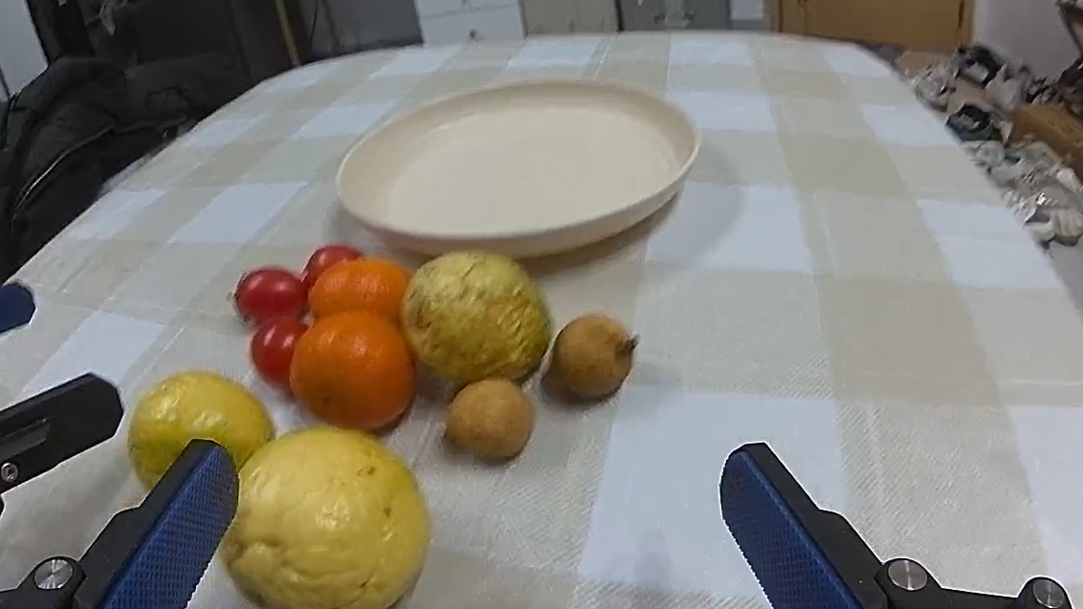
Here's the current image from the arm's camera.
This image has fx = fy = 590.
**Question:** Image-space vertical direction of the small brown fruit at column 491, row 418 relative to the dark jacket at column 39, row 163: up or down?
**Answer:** down

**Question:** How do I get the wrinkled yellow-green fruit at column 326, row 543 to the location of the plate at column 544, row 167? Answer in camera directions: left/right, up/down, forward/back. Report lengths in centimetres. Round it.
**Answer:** 7 cm right, then 12 cm up, then 20 cm forward

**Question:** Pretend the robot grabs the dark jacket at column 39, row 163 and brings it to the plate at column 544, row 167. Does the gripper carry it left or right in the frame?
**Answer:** right

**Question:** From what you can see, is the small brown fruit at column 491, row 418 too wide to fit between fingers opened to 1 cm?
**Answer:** yes

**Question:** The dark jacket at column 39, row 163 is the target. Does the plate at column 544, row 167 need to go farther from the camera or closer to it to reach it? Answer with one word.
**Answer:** farther

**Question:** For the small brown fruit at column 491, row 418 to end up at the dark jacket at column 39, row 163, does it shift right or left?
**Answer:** left

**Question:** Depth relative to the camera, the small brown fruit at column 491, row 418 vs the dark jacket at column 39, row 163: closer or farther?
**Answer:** closer

